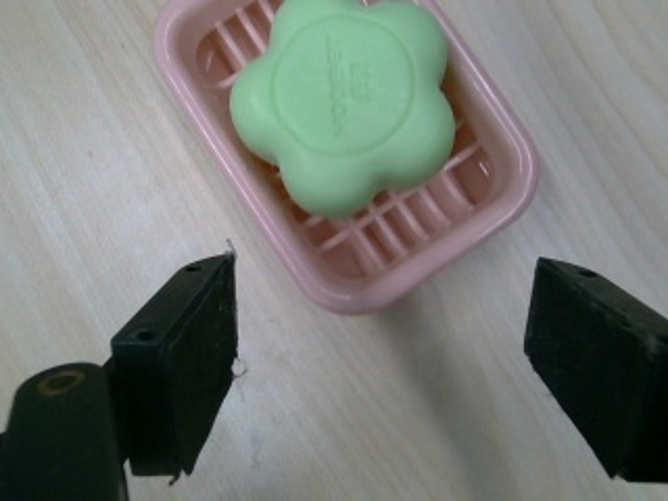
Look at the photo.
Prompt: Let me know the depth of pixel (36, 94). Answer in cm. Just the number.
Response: 18.4

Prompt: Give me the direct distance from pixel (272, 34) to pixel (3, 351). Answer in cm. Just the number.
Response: 16.2

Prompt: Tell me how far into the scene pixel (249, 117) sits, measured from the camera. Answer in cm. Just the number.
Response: 12.7

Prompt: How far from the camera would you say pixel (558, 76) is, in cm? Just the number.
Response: 16.9

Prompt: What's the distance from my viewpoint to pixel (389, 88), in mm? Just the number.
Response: 121

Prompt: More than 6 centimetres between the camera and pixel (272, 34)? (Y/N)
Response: Y

